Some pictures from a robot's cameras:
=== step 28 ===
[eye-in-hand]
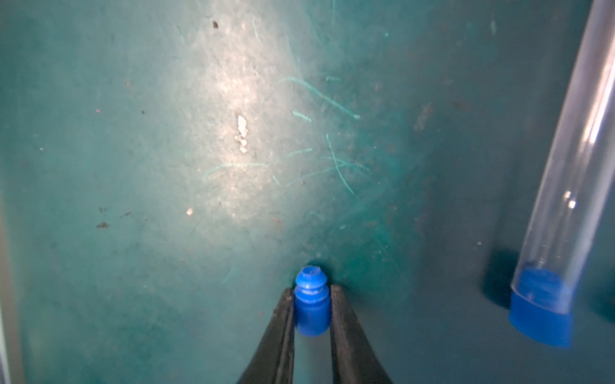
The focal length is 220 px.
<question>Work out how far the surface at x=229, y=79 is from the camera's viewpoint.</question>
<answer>~8.7 centimetres.</answer>
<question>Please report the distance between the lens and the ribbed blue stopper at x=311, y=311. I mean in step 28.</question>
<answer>~8.5 centimetres.</answer>
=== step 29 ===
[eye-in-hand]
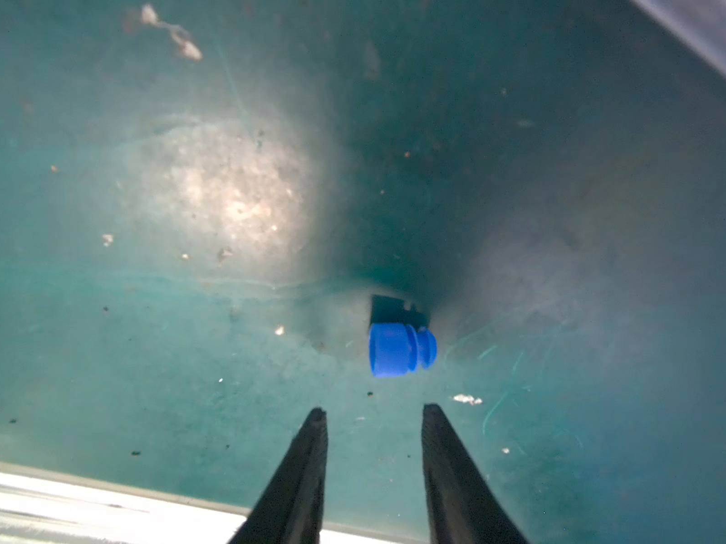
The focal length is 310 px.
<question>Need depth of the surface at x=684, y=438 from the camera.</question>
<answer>~14.0 centimetres.</answer>
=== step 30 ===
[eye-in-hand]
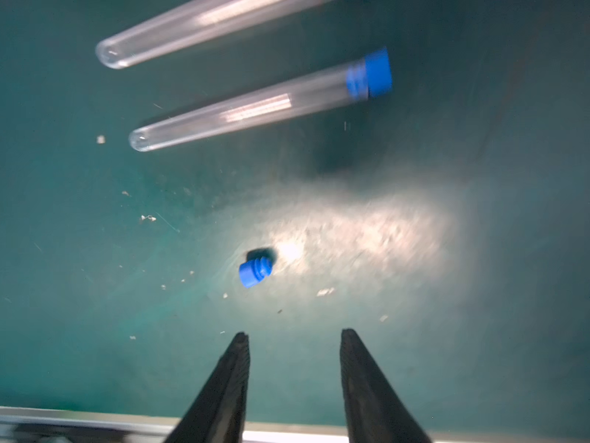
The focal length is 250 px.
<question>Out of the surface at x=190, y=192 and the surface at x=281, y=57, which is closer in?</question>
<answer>The surface at x=281, y=57.</answer>
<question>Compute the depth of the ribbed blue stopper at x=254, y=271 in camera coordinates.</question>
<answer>~16.4 centimetres.</answer>
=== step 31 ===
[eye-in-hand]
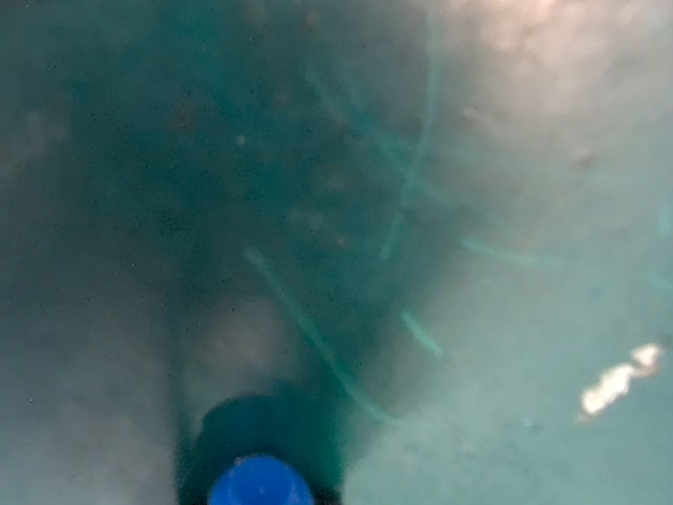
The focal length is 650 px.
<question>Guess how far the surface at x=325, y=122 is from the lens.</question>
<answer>~6.0 centimetres.</answer>
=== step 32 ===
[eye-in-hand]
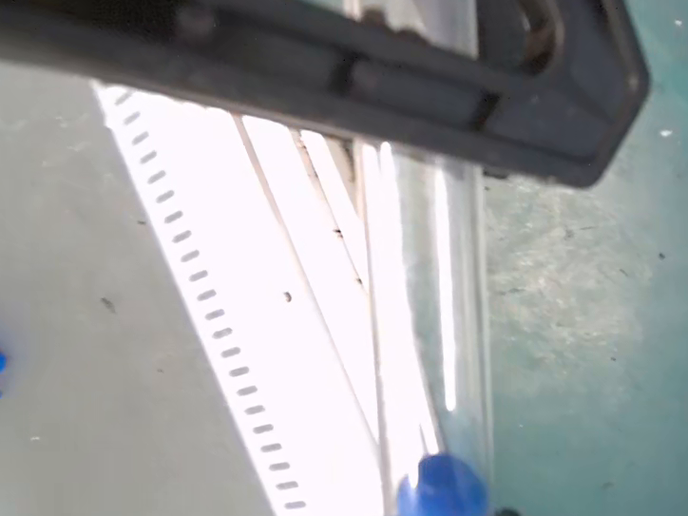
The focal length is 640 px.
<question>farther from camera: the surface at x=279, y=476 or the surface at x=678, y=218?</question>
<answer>The surface at x=279, y=476.</answer>
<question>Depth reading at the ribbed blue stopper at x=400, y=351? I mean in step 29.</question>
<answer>~9.5 centimetres.</answer>
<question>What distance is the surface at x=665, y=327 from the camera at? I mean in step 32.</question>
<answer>~23.6 centimetres.</answer>
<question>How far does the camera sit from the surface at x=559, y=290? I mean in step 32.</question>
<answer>~25.5 centimetres.</answer>
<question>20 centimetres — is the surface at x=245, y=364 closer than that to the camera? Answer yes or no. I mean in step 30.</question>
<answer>Yes.</answer>
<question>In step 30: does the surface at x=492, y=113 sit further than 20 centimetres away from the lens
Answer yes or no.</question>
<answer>No.</answer>
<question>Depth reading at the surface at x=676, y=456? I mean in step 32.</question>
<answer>~24.9 centimetres.</answer>
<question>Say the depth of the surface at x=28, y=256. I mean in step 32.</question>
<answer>~44.1 centimetres.</answer>
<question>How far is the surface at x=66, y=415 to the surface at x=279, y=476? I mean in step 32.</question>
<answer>~17.9 centimetres.</answer>
